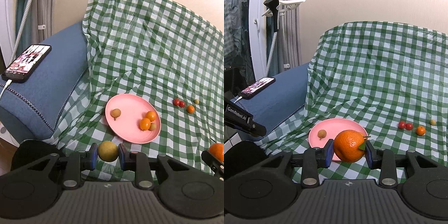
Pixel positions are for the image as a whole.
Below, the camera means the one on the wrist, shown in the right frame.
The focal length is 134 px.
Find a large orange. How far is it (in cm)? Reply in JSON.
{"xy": [349, 145], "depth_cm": 12.5}
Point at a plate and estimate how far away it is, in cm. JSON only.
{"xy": [332, 124], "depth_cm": 50.7}
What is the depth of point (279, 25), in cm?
68.0
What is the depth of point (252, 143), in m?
0.34
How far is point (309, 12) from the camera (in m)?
0.88
